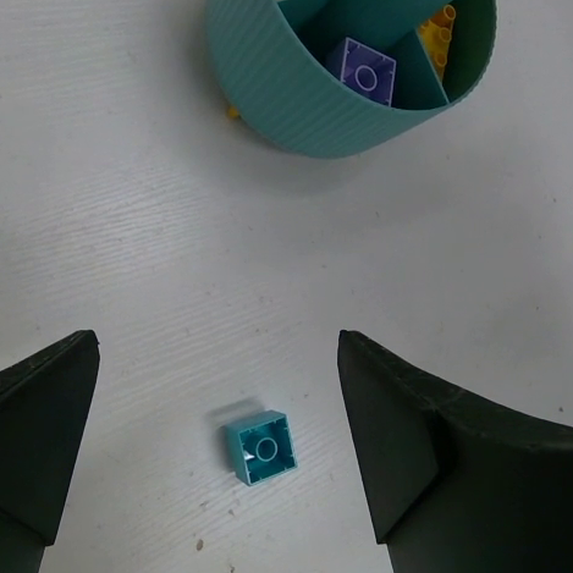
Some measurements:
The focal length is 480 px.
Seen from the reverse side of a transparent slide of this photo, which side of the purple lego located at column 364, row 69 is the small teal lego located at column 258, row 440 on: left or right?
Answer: Right.
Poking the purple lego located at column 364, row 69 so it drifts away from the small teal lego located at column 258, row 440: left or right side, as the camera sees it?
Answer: Left.
